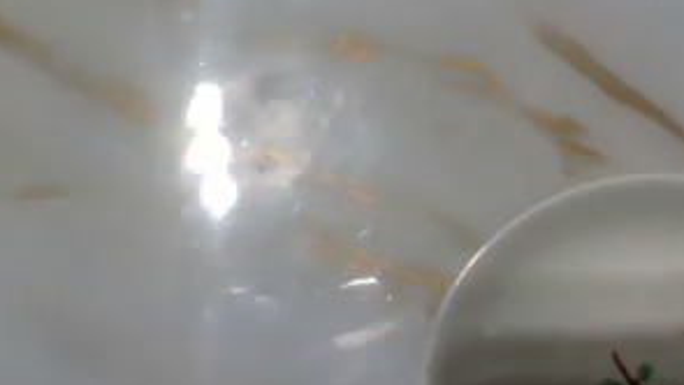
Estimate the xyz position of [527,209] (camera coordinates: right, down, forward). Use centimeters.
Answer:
(4.2, 0.4, 23.6)

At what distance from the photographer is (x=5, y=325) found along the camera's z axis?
237 mm

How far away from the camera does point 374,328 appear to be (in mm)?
235

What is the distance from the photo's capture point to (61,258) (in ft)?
0.781

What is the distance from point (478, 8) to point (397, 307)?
7.1cm

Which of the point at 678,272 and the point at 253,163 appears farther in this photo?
the point at 253,163

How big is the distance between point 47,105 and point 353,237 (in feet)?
0.248

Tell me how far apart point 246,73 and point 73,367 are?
76 millimetres

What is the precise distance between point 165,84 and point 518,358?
100 mm

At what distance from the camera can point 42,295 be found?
238 mm

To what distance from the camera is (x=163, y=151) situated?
0.239 m

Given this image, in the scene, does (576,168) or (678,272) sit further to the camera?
(576,168)

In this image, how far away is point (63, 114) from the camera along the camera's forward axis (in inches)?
9.46

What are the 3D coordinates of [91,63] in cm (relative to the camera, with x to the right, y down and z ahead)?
(-5.7, -2.9, 24.1)

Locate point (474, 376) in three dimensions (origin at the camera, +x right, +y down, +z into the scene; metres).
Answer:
(0.028, 0.039, 0.220)

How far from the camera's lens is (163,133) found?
0.239 meters

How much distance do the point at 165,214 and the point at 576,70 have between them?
99 millimetres

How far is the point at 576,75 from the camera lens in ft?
0.780

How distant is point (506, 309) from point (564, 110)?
0.162 feet

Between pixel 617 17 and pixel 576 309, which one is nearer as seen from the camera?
pixel 576 309

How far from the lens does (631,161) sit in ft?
0.775
